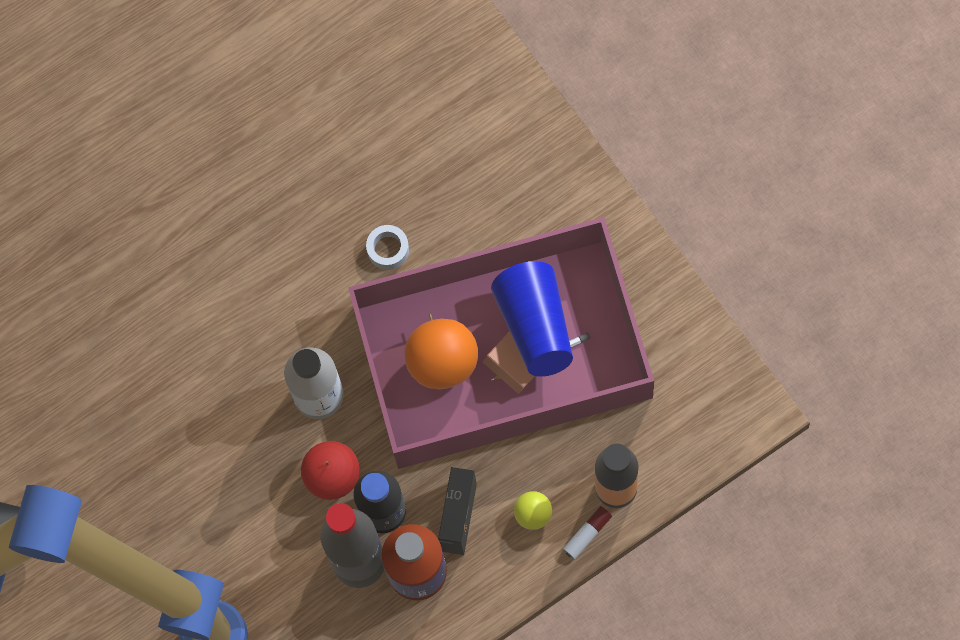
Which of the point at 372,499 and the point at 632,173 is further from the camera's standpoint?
the point at 632,173

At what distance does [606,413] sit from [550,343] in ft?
0.414

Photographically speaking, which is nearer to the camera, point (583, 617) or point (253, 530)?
point (253, 530)

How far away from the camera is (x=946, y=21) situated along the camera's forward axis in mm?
4260

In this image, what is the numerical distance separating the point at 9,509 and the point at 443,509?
47.7cm

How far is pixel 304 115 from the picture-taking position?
3.253 meters

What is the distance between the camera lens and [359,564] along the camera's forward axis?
2974 millimetres

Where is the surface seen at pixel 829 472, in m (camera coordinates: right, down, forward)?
(0.514, 0.224, 4.066)

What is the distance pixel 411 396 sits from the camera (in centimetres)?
314.7

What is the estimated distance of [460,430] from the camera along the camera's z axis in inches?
120.42

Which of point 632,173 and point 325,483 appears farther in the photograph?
point 632,173

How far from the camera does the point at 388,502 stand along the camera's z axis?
301.5 centimetres

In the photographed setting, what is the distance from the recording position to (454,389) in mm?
3147

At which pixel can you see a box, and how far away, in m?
(457, 510), 3.040 m

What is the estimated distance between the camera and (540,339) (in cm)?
306.5

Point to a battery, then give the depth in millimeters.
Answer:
(587, 532), 3078 millimeters

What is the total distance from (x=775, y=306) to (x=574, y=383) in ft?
3.470

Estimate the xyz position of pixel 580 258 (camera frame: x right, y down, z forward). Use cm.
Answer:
(11.6, -7.1, 318.5)

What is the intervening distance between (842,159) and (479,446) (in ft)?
4.160
